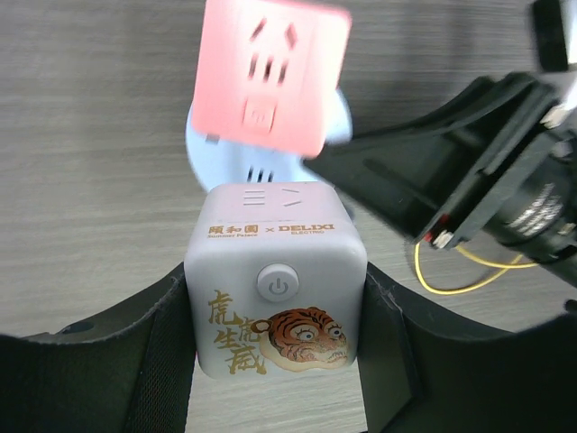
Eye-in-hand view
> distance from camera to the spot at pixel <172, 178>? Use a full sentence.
The spot at pixel <172, 178> appears at a camera distance of 24.2 centimetres.
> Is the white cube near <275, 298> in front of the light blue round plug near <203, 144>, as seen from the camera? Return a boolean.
true
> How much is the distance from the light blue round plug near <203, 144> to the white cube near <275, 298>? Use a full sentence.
Measured in 3D, the distance from the light blue round plug near <203, 144> to the white cube near <275, 298> is 13.0 centimetres.
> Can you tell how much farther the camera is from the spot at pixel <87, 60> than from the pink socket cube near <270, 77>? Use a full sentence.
Seen from the camera, the spot at pixel <87, 60> lies further off than the pink socket cube near <270, 77> by about 7.0 centimetres.
